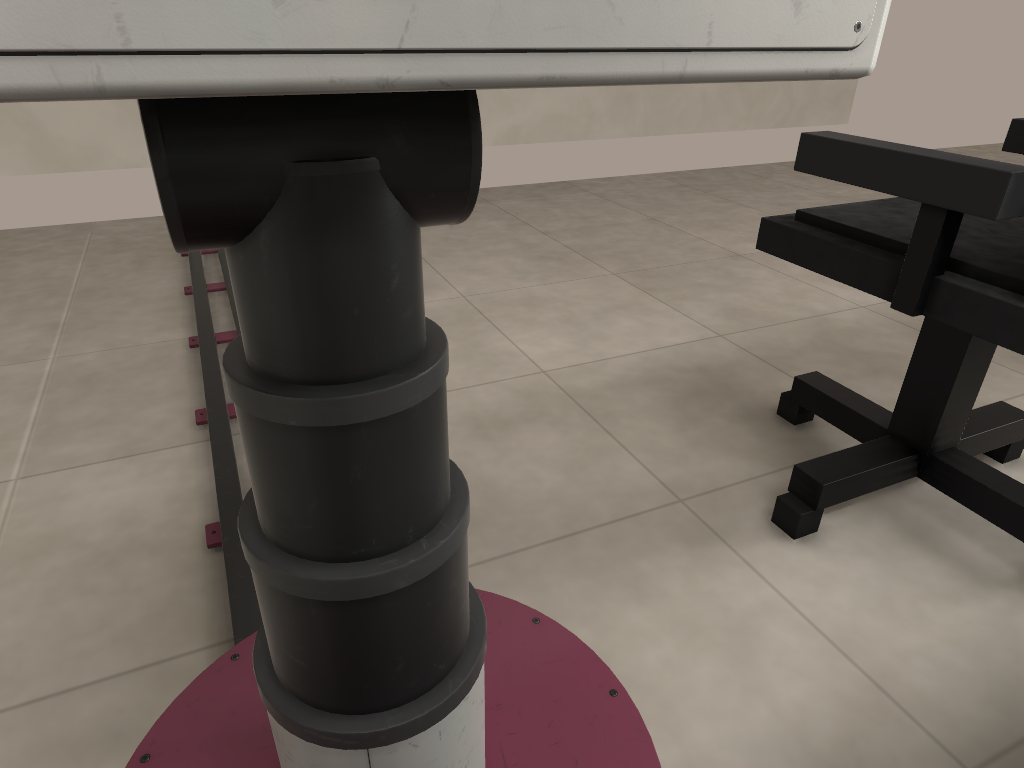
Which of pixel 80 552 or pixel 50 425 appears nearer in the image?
pixel 80 552

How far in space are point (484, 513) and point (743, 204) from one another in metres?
2.789

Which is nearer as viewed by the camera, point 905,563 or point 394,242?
point 394,242

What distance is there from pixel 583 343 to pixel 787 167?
10.377 feet

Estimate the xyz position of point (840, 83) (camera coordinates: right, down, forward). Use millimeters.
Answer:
(2952, -2700, 6049)

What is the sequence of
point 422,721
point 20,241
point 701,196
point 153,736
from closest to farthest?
point 422,721
point 153,736
point 20,241
point 701,196

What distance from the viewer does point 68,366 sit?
1801 millimetres

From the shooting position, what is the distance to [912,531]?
1.263m

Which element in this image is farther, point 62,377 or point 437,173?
point 62,377

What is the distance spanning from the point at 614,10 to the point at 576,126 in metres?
5.320

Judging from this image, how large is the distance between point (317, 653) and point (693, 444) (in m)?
1.231

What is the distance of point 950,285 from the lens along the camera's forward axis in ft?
3.097

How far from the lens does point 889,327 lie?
2.107 metres

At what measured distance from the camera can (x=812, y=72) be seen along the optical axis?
0.245 m

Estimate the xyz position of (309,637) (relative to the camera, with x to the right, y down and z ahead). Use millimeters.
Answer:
(-118, 148, 393)

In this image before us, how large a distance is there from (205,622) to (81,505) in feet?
1.472

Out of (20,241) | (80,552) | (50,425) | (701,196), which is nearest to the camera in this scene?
(80,552)

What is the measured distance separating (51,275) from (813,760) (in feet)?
8.876

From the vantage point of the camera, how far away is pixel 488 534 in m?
1.240

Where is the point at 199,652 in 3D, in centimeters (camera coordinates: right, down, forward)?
(-46.5, 40.0, 100.3)

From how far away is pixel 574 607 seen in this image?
1.089 metres

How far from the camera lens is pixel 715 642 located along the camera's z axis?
1032 millimetres

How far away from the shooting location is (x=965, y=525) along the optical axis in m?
1.281
